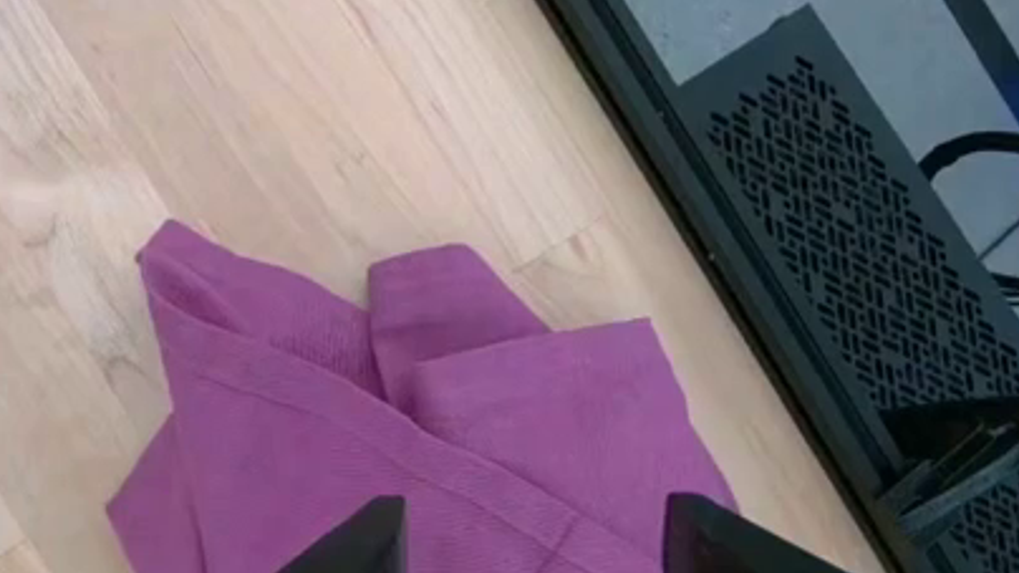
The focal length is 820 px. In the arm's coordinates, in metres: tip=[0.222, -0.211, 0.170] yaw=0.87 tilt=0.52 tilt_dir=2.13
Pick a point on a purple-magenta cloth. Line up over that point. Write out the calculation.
Purple-magenta cloth: at (430, 458)
Where the gripper would land: (399, 512)
Error right in the picture ~ 0.006 m
Error up in the picture ~ 0.017 m
Picture right, in the arm's axes = (cos(yaw), sin(yaw)) = (cos(0.87), sin(0.87)) = (0.645, 0.764)
Picture up, in the arm's axes = (-sin(yaw), cos(yaw)) = (-0.764, 0.645)
Move = error right * picture right + error up * picture up = 0.006 * (0.645, 0.764) + 0.017 * (-0.764, 0.645) = (-0.009, 0.016) m
Target = tip + move = (0.222, -0.211) + (-0.009, 0.016) = (0.213, -0.195) m
Distance to move = sqrt((-0.009)**2 + 0.016**2) = 0.018 m
Lined up already (within 0.02 m)? 0.018 < 0.02, so yes
